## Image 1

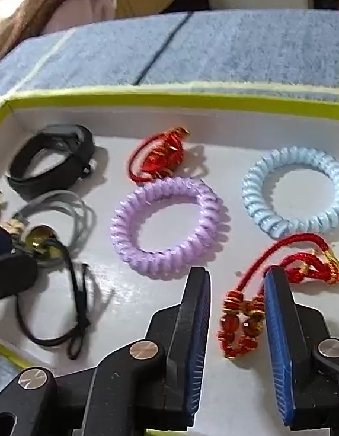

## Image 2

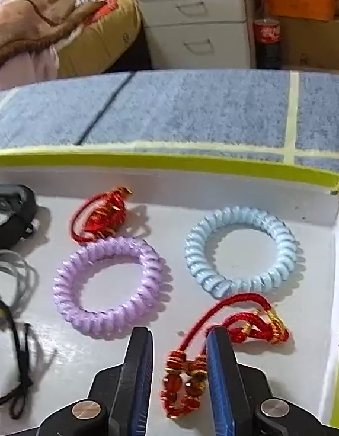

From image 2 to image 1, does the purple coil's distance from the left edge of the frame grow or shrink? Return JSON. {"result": "grow"}
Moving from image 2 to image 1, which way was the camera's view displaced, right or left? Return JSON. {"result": "left"}
